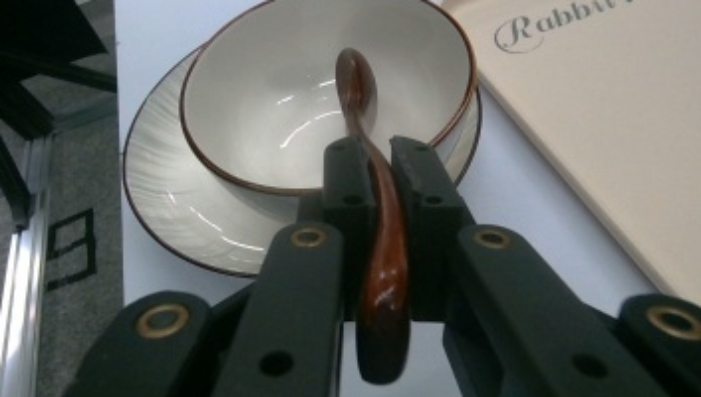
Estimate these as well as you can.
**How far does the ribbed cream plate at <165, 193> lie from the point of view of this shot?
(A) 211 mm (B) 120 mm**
(A)

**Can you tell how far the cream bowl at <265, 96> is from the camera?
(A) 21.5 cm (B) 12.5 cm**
(A)

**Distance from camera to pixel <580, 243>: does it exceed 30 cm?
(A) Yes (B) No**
(B)

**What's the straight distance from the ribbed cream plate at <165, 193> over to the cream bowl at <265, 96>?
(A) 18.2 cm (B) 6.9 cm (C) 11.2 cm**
(B)

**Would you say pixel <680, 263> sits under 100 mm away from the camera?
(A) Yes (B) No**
(B)

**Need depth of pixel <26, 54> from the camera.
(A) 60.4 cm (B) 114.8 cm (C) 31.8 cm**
(B)

